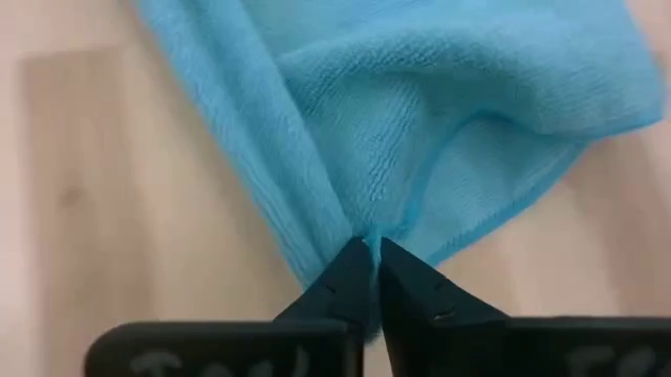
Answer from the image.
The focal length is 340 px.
**Question:** the turquoise towel @ (404, 113) less than 5.2 inches from the end effector fingertips
Answer in JSON.
**Answer:** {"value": true}

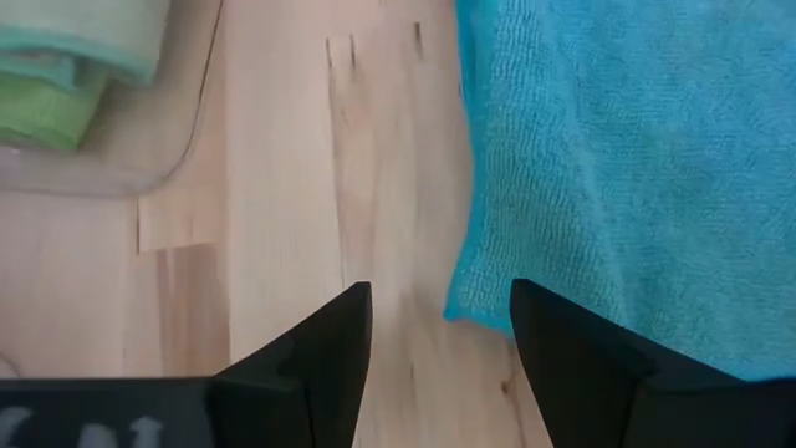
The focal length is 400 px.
**Question:** the turquoise towel @ (631, 92) less than 3 inches from the end effector fingertips
Answer in JSON.
**Answer:** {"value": false}

